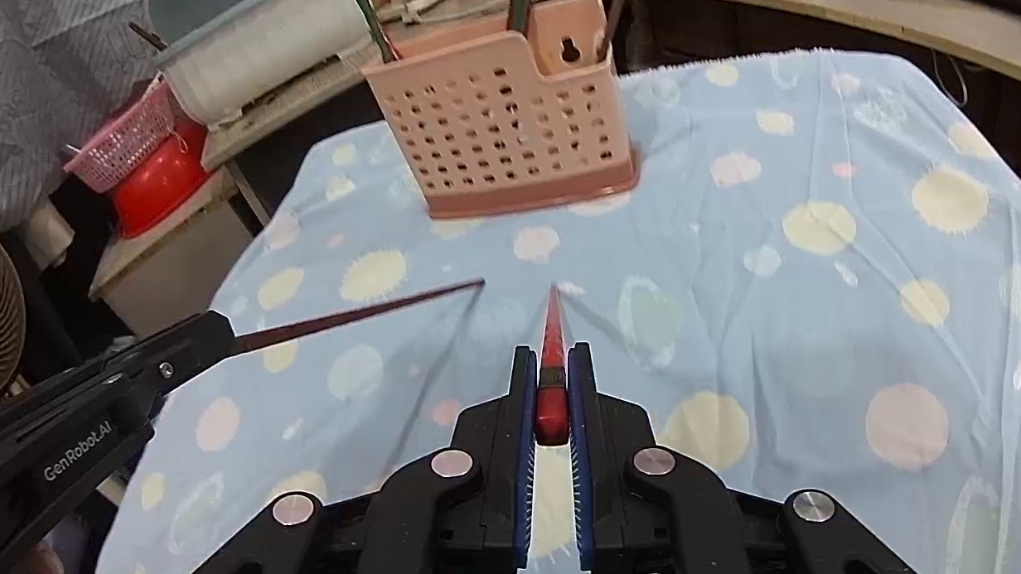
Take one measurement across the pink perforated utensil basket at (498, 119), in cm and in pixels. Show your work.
Physical size ≈ 16.3 cm
Edge pixels: (478, 18), (522, 209)
Apparent size = √((522 - 478)² + (209 - 18)²) = 196 px
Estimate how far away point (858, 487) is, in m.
0.186
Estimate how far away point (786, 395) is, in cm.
23.6
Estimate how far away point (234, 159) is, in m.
0.713
